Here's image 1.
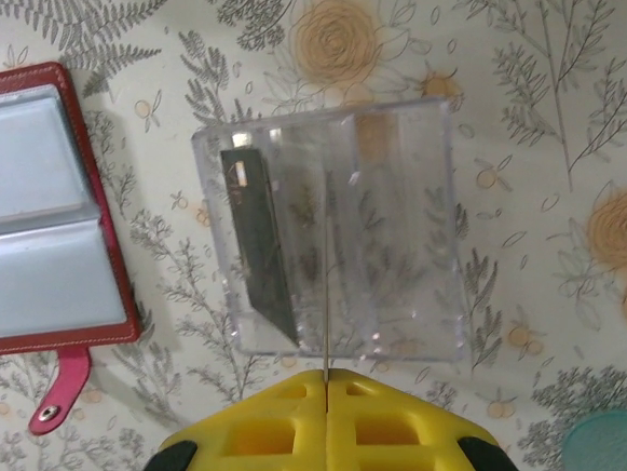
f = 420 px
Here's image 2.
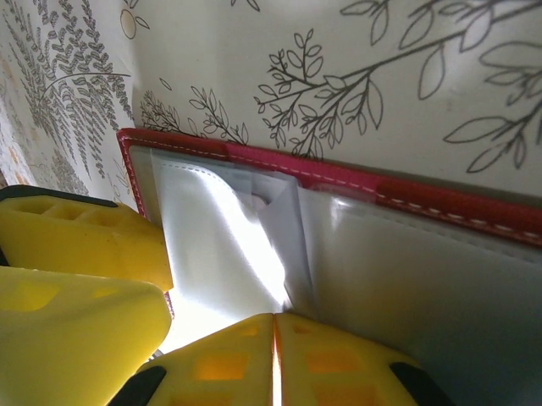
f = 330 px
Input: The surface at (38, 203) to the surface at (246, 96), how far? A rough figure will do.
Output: about 91 mm
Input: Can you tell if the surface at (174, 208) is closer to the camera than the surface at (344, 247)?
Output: no
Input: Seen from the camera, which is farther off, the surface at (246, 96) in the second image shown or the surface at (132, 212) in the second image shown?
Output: the surface at (132, 212) in the second image shown
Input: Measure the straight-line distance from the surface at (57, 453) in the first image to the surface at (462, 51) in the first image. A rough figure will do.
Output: about 354 mm
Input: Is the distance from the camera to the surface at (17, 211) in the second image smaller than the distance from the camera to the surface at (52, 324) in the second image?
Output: no
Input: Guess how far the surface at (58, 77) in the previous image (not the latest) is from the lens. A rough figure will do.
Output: about 213 mm
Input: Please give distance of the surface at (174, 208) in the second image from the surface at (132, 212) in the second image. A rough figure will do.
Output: about 28 mm
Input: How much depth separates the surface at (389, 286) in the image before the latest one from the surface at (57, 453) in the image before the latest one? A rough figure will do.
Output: about 75 mm
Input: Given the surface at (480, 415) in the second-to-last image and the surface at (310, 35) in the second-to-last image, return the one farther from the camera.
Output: the surface at (480, 415) in the second-to-last image
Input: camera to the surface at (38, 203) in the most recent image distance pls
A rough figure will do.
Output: about 116 mm
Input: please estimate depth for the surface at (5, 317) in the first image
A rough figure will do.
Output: about 254 mm
